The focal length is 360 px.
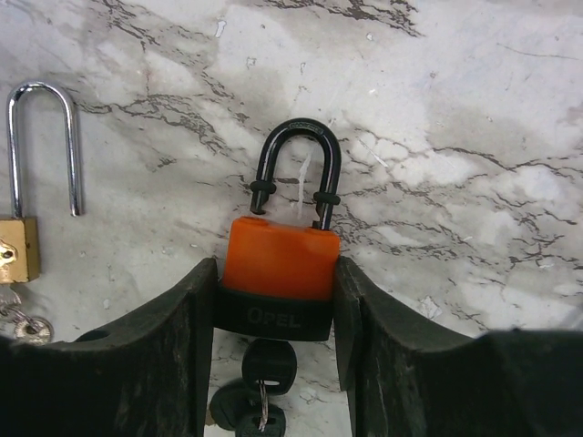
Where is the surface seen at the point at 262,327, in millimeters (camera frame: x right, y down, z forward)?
(-11, 39, 131)

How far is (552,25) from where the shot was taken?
0.144 meters

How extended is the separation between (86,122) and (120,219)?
0.134ft

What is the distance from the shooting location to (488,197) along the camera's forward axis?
0.154 meters

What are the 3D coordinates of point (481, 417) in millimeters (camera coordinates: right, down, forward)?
(21, 22, 40)

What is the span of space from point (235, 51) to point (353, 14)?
0.049m

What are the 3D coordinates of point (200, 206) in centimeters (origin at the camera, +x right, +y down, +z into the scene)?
(-3.8, -0.6, 14.9)

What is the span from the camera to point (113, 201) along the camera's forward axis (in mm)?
147

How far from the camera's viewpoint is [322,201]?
0.140 meters

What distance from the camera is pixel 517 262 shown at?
0.159 m

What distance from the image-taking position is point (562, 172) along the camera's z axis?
6.03 inches

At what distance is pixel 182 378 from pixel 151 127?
0.099 metres

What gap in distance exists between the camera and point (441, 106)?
14.7 cm

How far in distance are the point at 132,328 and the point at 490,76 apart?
0.158 meters

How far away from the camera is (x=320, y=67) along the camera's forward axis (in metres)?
0.143

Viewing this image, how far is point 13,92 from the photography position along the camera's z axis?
0.448 ft

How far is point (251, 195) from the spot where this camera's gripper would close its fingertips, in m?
0.030

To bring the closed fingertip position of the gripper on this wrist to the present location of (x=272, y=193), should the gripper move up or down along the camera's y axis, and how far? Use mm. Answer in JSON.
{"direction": "up", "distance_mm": 29}

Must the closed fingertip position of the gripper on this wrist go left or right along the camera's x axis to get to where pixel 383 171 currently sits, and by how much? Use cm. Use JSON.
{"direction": "right", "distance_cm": 4.5}

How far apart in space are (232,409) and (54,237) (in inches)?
4.12

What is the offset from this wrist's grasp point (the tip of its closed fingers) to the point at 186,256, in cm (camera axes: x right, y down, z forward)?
(-3.9, -0.3, 0.3)

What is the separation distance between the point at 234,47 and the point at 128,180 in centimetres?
6.8
